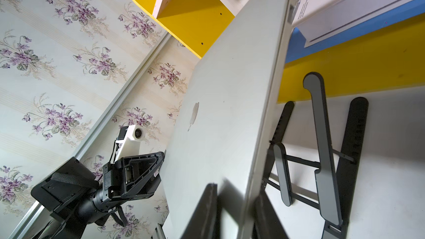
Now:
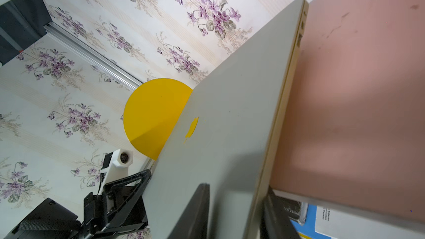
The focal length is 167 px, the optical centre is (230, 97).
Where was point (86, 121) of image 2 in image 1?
[85, 13]
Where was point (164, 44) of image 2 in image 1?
out of view
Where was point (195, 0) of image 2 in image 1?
out of view
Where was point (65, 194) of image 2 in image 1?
[70, 74]
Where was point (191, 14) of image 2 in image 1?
out of view
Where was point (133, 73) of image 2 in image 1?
out of view
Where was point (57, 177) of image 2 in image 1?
[61, 58]
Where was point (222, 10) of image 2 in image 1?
out of view
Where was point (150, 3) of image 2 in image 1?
out of view
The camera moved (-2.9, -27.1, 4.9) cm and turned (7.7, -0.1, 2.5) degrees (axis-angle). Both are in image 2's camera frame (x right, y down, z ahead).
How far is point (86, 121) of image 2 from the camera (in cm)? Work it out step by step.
In image 1: (85, 13)
Lens distortion: small, but non-square pixels can throw off triangulation
Depth by eye: about 62.1 cm
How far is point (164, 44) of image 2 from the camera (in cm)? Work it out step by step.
In image 1: out of view, so can't triangulate
Depth by eye: about 47.5 cm
